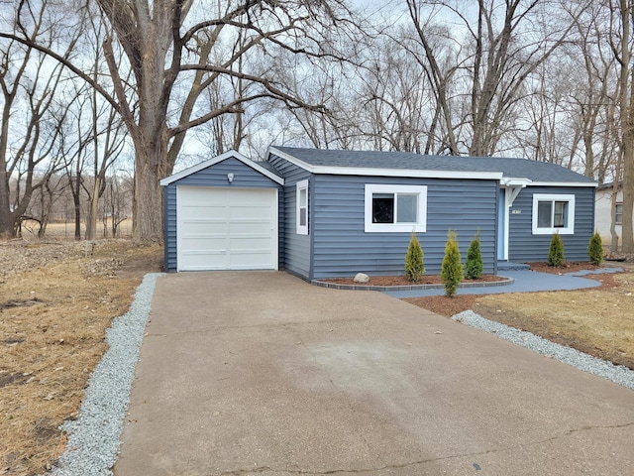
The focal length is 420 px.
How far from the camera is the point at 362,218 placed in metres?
8.70

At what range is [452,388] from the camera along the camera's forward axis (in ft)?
10.9

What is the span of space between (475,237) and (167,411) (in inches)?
305

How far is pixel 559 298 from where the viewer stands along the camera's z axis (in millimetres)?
6852

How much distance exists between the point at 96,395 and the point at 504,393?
10.1 feet

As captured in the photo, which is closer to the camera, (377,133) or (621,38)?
(621,38)

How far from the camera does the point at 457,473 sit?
217cm

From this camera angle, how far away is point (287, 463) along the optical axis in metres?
2.25

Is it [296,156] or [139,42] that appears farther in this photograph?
[139,42]

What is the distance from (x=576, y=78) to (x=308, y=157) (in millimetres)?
18822

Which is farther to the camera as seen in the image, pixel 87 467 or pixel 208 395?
pixel 208 395

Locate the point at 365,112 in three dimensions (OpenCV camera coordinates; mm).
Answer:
(2648, -6907, 22984)

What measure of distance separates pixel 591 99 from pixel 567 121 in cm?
403

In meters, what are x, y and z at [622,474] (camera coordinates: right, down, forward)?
(1.59, 1.23, 2.16)

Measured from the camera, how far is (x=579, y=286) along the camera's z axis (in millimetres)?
8406

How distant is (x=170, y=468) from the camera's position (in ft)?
7.23

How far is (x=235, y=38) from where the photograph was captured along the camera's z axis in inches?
691

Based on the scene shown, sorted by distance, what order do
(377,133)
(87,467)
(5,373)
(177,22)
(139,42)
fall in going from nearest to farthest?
(87,467) < (5,373) < (177,22) < (139,42) < (377,133)

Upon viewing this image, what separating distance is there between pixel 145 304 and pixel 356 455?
15.7ft

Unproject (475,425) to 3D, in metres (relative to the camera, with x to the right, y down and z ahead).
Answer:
(1.02, 1.21, 2.69)

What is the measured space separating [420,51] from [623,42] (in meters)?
8.75

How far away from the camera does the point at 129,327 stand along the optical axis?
196 inches

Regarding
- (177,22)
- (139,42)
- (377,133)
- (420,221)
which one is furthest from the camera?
(377,133)
